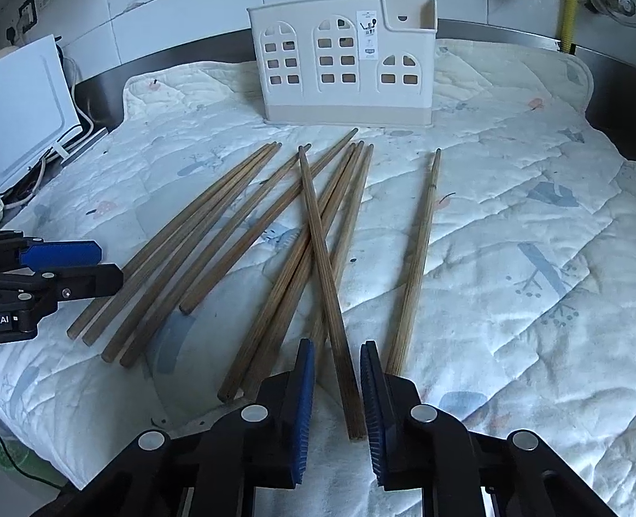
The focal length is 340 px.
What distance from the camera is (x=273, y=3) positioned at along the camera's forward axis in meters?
0.27

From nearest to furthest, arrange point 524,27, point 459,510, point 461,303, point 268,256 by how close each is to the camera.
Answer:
point 459,510, point 461,303, point 268,256, point 524,27

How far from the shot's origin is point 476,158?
26.0cm

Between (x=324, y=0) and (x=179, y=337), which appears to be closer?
(x=179, y=337)

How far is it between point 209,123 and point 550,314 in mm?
423

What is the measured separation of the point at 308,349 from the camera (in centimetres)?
11.1

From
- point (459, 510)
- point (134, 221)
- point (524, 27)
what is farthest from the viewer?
point (524, 27)

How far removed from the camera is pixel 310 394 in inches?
3.82

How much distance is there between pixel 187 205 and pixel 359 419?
20.9 cm

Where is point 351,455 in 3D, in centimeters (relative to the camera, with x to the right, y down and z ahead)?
(1.2, 7.2, 10.7)

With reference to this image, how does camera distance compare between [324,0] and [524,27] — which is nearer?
[324,0]

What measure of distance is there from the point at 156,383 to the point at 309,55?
0.32m

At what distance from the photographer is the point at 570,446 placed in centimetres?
8.8

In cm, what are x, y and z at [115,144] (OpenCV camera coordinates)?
(-30.9, -17.3, 42.4)

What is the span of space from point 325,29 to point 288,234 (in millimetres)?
219

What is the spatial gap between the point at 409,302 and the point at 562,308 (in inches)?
3.30

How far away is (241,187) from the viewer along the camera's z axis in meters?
0.26

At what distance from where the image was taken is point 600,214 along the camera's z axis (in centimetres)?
18.6

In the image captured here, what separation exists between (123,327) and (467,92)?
473 mm

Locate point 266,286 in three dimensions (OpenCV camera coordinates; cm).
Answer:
(-2.8, 1.5, 17.7)

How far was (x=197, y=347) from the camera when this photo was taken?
15.1 centimetres

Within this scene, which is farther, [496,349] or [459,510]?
[496,349]

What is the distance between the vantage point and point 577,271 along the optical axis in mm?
153
